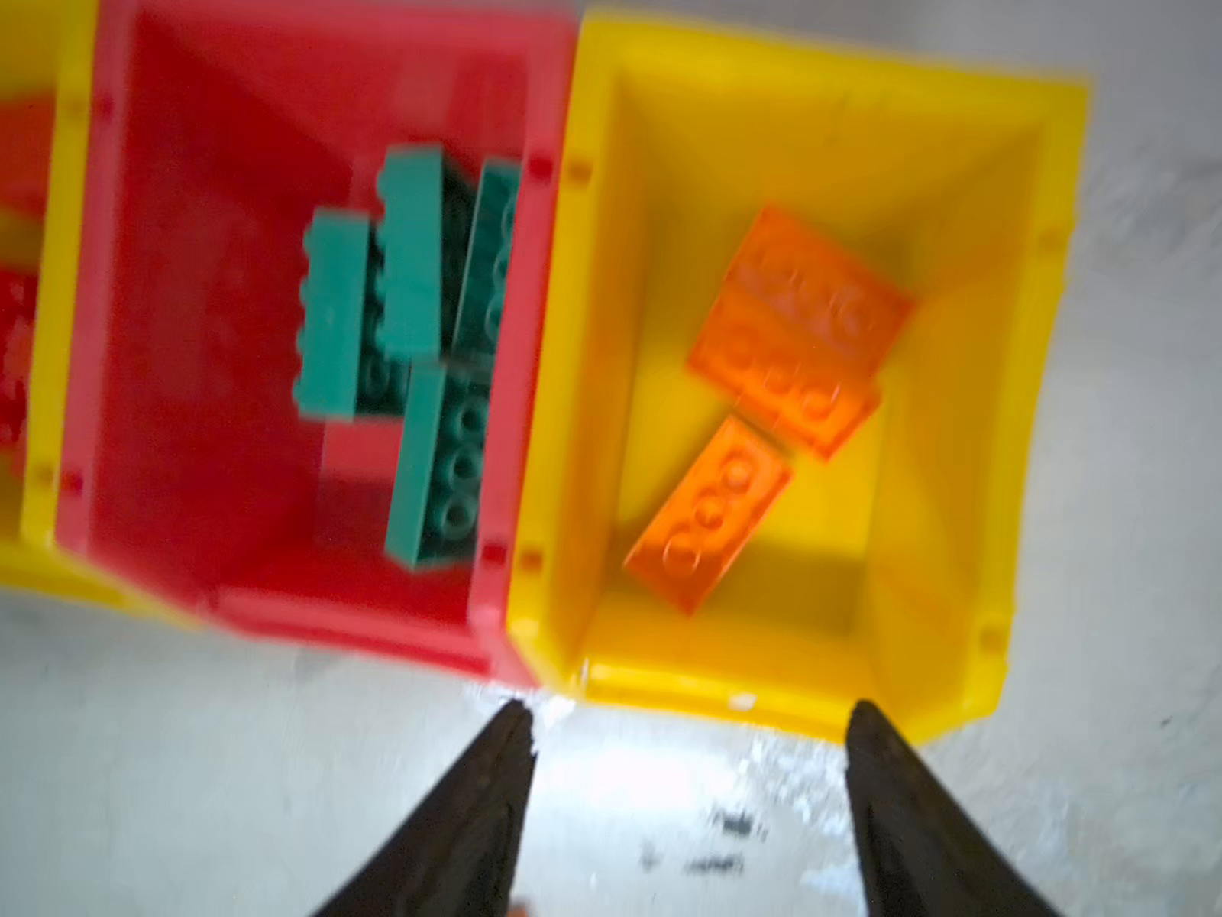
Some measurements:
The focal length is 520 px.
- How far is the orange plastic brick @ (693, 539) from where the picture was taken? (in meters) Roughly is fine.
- About 0.19 m from the camera.
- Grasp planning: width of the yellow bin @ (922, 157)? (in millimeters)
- Something like 116 mm.
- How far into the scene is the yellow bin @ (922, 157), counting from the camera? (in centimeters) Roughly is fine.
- It's 14 cm away.
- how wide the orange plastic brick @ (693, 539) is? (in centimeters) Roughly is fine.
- Around 3 cm, I'd say.
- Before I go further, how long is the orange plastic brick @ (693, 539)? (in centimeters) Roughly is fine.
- Around 6 cm long.
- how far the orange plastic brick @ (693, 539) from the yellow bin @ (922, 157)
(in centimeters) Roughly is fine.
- approx 13 cm
